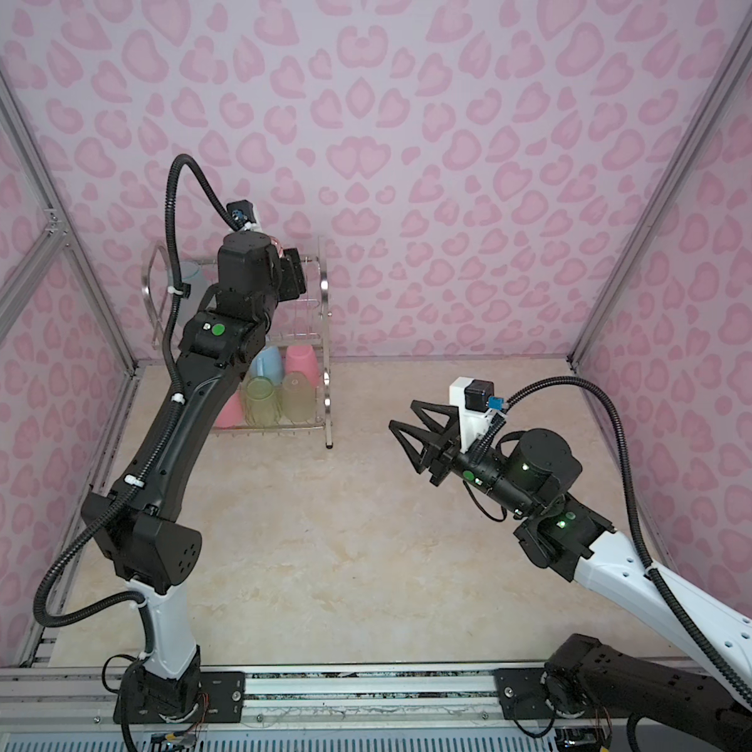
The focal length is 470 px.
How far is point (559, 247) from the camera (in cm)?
102.6
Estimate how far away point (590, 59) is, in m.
0.771
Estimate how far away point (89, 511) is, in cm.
47.3
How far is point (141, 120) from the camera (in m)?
0.831
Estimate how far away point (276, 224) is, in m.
0.980
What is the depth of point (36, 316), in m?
0.901
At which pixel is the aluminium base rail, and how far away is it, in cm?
(318, 702), 75.1 cm
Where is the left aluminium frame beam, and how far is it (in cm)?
(54, 235), 90.7 cm
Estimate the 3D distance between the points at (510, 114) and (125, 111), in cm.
67.8
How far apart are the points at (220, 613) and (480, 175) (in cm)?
95.3
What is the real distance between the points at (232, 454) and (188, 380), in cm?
55.3
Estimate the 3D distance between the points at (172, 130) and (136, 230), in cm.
22.4
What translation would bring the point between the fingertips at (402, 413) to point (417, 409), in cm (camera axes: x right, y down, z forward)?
2.4, -0.6, 1.2
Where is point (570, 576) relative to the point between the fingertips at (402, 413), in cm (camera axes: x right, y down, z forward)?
17.5, 18.5, -13.1
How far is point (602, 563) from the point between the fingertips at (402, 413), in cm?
29.8
